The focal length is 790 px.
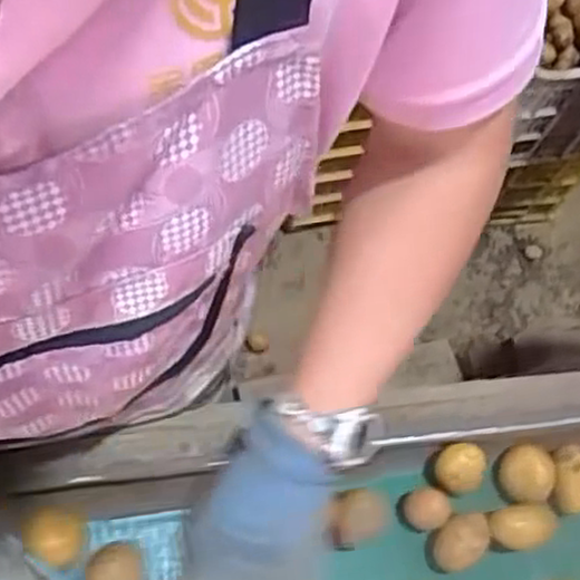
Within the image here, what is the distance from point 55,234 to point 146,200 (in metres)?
0.038

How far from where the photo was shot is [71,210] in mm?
290

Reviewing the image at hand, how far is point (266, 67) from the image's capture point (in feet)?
1.007

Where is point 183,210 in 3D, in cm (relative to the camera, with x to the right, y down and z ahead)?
(-4.1, -2.9, 32.2)

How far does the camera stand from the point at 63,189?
28.4 cm

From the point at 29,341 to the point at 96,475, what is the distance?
0.242 metres

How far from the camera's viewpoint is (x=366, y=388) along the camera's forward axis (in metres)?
0.512

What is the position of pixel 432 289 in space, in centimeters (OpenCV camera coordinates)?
(9.1, 0.1, 50.6)

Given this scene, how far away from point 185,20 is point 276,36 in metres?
0.036

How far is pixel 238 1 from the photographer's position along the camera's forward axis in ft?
0.933

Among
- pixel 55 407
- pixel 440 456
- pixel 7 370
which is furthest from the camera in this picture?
pixel 440 456

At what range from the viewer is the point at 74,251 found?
0.302m

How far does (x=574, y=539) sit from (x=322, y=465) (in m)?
0.316

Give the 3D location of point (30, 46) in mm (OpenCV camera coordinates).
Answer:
(-71, -66, 242)

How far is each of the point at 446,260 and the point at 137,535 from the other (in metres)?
0.294

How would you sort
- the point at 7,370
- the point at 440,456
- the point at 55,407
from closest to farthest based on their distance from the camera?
1. the point at 7,370
2. the point at 55,407
3. the point at 440,456

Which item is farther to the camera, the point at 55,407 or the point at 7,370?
the point at 55,407

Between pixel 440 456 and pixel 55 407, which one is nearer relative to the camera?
pixel 55 407

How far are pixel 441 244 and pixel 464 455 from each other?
0.698 feet

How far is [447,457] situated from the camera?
0.642 meters

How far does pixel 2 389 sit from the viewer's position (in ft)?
1.219

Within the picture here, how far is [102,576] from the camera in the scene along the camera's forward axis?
0.538m
